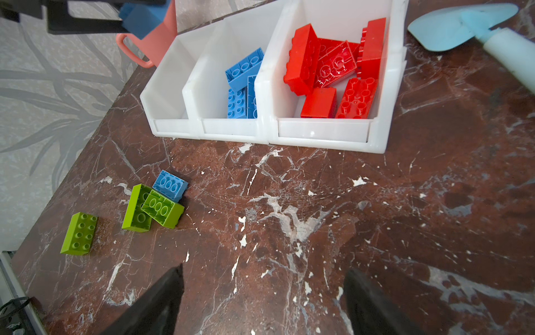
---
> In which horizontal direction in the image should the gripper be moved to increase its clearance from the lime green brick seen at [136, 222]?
right
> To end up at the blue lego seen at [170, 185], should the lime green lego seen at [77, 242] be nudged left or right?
right
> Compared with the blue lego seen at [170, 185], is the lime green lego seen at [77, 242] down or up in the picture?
down
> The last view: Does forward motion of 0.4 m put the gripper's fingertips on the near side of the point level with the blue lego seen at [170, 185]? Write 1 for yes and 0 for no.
0
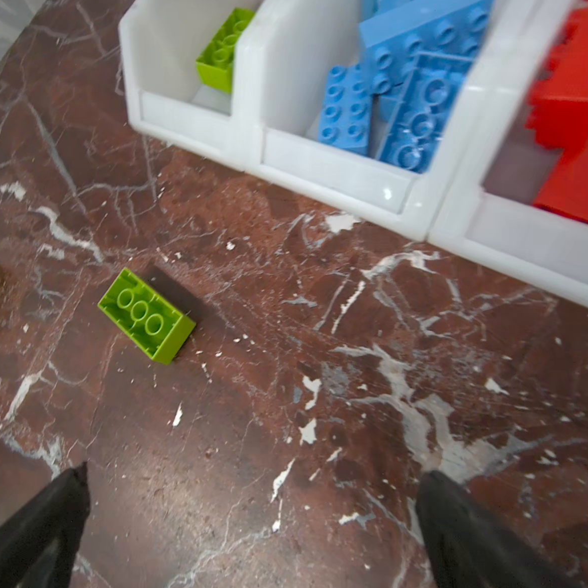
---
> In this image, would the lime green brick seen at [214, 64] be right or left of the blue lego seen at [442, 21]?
left
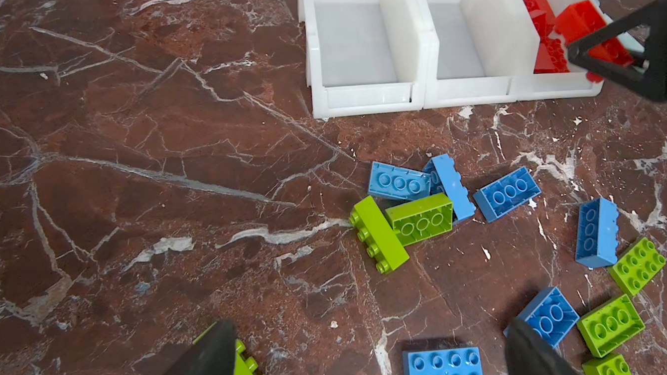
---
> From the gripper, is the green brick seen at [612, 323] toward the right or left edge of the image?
right
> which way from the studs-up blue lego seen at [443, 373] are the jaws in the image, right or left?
left
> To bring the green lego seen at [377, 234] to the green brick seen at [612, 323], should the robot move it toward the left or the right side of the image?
right
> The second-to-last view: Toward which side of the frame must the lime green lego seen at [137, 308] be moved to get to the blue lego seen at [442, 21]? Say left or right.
right
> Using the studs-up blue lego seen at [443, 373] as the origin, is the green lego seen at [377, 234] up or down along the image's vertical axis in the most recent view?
up
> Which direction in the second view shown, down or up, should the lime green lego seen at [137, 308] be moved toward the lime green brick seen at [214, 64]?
up
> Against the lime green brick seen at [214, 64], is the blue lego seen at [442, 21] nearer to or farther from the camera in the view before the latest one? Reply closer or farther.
closer
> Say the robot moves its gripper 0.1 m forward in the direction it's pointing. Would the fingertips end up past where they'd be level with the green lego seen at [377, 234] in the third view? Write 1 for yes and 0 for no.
0
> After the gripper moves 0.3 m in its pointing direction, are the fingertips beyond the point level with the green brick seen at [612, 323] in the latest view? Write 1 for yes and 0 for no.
1
